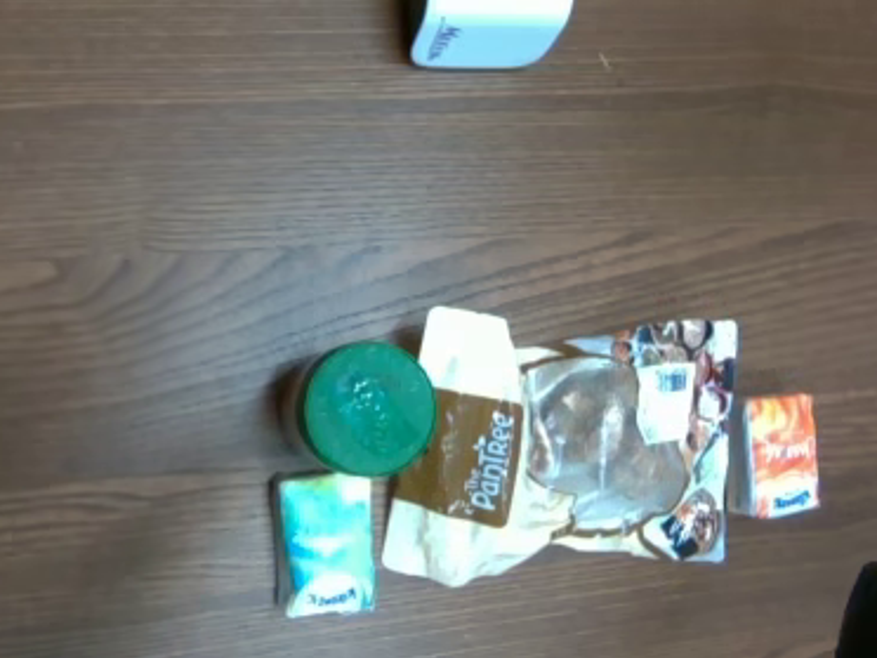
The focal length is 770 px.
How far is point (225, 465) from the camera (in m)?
0.43
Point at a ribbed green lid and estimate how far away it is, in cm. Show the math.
Position in the image: (368, 395)
Edges: (300, 409), (434, 409)
Apparent span = 434 - 300 = 134 px
Real span ≈ 6.6 cm
Depth = focal length * real span / apparent span = 770 * 6.6 / 134 = 37.9 cm
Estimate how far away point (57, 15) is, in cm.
43.9
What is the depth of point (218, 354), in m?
0.44
